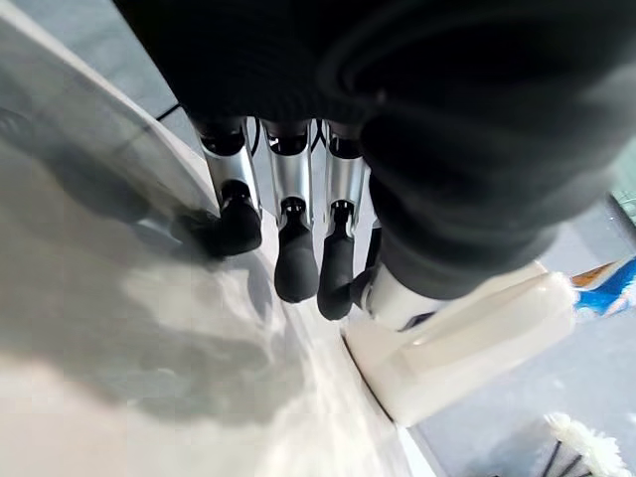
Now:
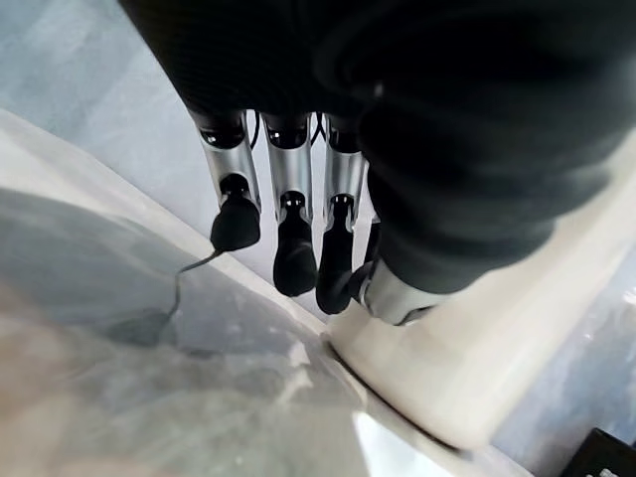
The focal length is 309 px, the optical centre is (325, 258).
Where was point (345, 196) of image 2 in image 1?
on the gripper
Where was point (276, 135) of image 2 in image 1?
on the gripper
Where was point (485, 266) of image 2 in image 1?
on the gripper
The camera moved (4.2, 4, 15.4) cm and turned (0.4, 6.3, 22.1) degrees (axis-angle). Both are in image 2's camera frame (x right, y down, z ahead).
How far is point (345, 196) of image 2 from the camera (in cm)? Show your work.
Same point in image 1: it moves with the camera, so can't triangulate
Depth by eye ~ 12.9 cm
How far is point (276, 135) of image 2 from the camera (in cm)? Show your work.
Same point in image 1: it moves with the camera, so can't triangulate
Depth by eye ~ 10.9 cm
